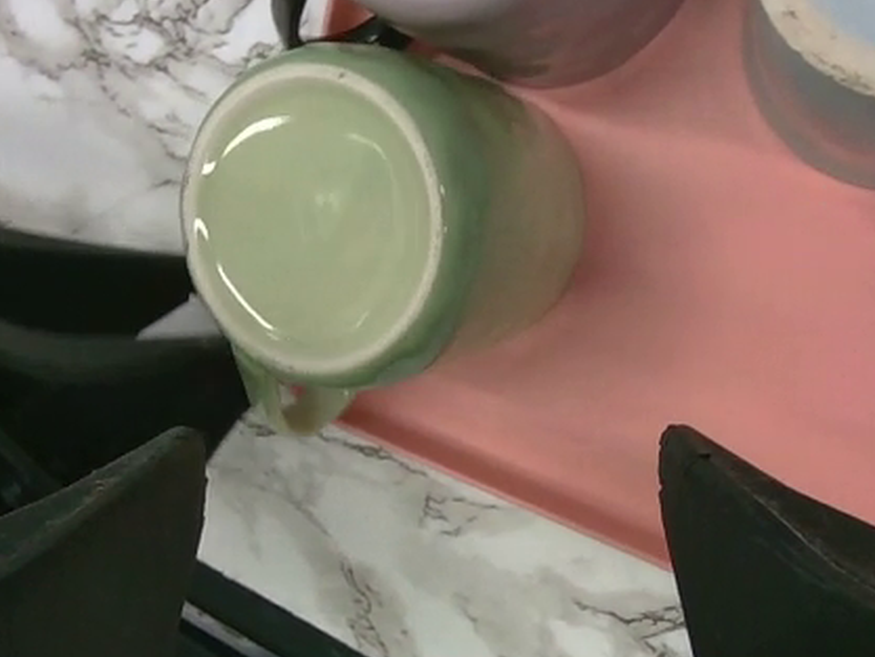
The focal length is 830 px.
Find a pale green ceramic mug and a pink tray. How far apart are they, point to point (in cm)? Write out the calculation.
Pale green ceramic mug: at (385, 208), depth ≈ 18.0 cm
Pink tray: at (823, 324), depth ≈ 23.0 cm
Difference in the image plane ≈ 12.1 cm
Depth difference = 23.0 - 18.0 = 5.0 cm
Straight-line distance = √(difference in the image plane² + depth difference²) = √(12.1² + 5.0²) = 13.1 cm
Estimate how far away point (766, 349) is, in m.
0.237
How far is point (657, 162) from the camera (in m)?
0.242
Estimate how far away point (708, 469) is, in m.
0.120
